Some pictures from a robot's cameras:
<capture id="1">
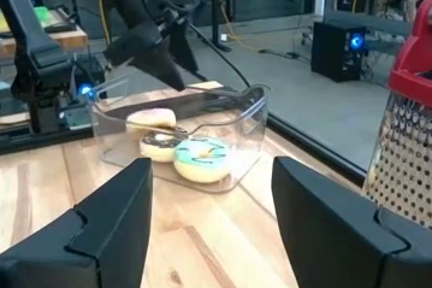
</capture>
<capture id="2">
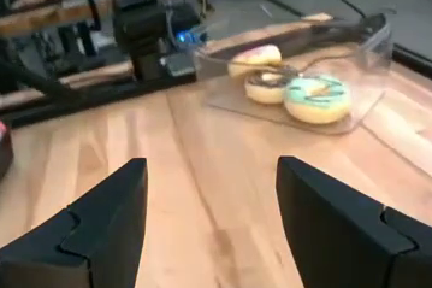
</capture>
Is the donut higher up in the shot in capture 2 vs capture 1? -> yes
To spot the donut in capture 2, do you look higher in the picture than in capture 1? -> yes
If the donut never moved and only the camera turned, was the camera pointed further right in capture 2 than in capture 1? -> no
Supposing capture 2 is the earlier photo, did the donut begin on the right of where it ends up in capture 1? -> yes
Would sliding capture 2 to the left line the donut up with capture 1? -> yes
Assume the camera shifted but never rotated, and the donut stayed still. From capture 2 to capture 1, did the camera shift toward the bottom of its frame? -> no
